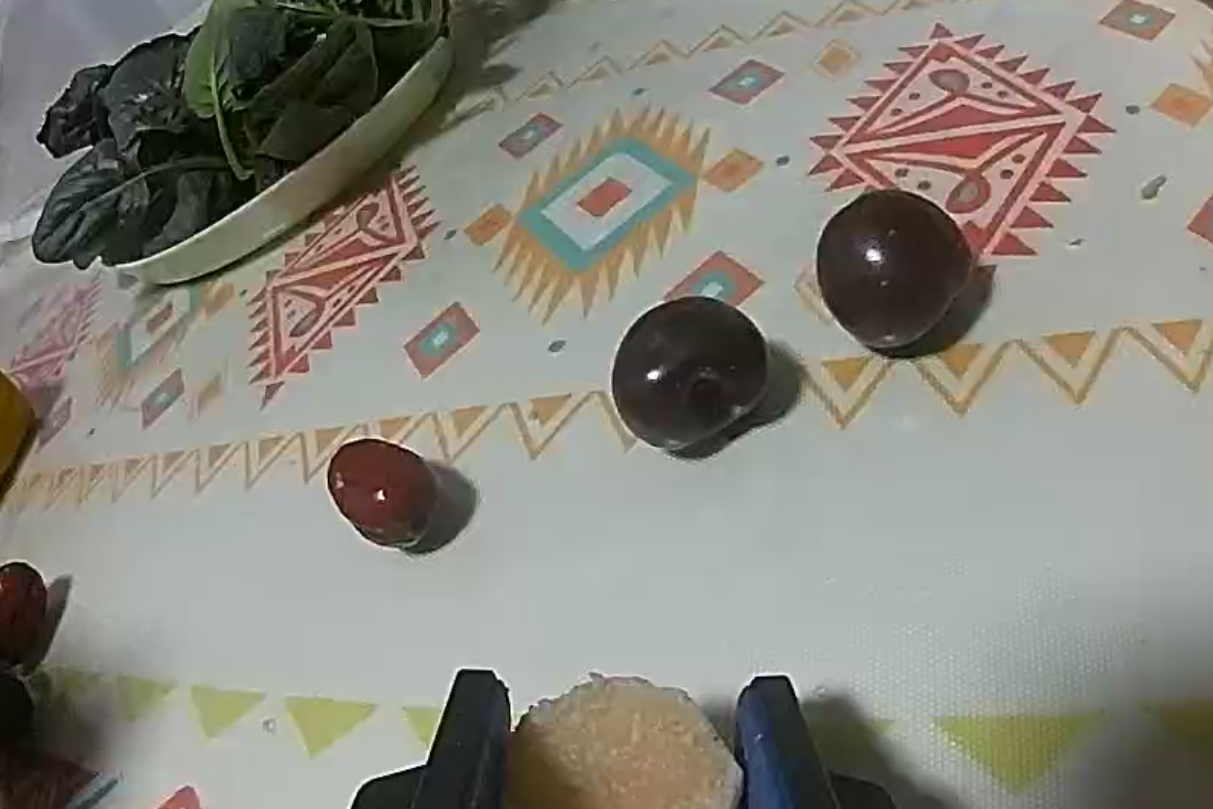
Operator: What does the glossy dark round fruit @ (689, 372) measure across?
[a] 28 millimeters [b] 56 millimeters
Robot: a
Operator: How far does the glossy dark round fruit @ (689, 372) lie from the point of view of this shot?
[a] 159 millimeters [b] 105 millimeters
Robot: a
